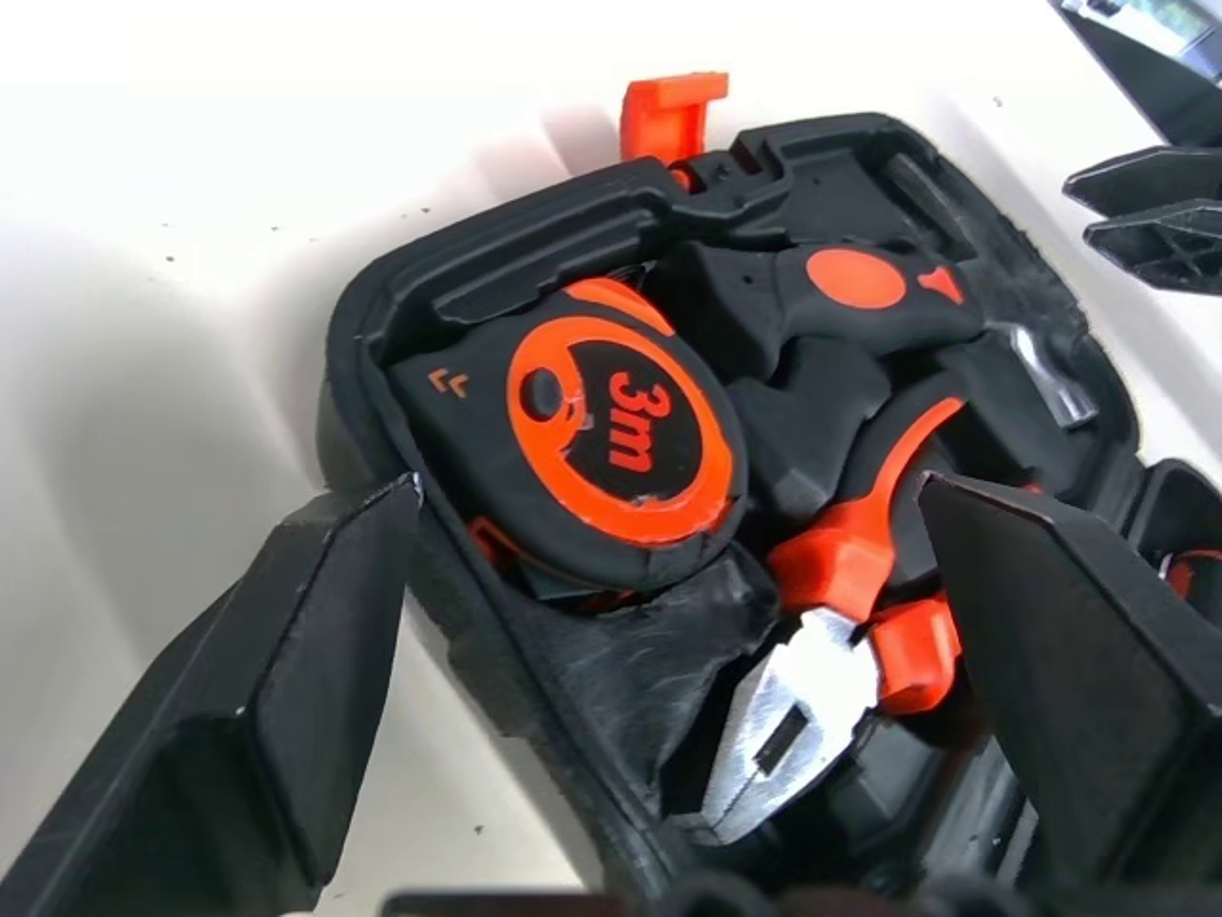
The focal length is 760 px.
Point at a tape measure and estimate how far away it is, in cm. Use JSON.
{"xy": [575, 428], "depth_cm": 12.9}
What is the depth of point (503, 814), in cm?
12.2
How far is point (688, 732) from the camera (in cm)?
12.3
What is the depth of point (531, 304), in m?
0.146
